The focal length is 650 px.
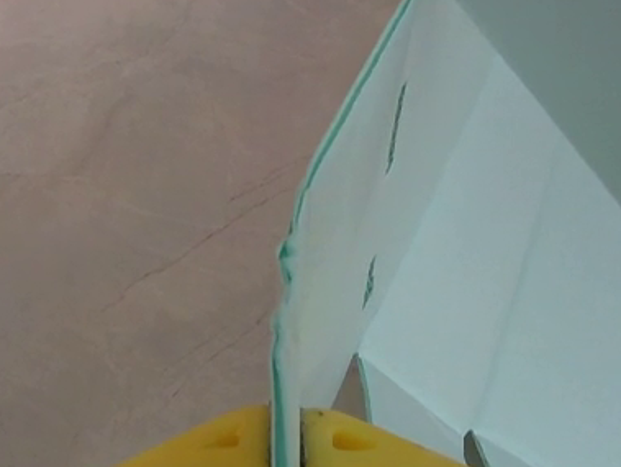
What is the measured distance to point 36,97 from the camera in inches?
8.53

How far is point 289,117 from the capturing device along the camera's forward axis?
23.8 cm

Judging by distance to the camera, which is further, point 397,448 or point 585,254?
point 585,254

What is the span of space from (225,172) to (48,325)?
0.076 meters

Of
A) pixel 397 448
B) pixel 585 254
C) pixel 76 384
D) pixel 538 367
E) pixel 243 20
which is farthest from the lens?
pixel 243 20

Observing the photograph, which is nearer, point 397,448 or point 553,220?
point 397,448

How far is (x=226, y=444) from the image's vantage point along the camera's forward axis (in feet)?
0.259

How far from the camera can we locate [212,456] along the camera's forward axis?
7.5cm

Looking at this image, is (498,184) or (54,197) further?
(498,184)

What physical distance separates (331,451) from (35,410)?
115 millimetres

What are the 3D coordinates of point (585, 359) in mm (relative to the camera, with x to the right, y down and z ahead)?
(82, 38, 197)

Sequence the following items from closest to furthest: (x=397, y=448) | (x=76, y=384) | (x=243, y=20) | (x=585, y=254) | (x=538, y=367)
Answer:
(x=397, y=448), (x=76, y=384), (x=538, y=367), (x=585, y=254), (x=243, y=20)

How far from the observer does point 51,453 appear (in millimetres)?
160

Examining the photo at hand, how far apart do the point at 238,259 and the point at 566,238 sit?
111 mm

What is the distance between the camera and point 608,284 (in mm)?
215

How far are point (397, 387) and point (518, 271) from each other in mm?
60

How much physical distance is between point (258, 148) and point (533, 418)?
12.3 centimetres

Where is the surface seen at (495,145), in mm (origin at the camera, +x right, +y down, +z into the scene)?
(67, -32, 235)

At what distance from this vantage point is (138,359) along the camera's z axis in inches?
6.98

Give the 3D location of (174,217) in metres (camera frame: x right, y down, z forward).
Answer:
(-0.044, -0.005, 0.204)

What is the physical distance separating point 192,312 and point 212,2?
14.1 cm

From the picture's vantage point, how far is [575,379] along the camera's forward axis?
193 mm

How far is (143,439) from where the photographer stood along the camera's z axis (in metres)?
0.167
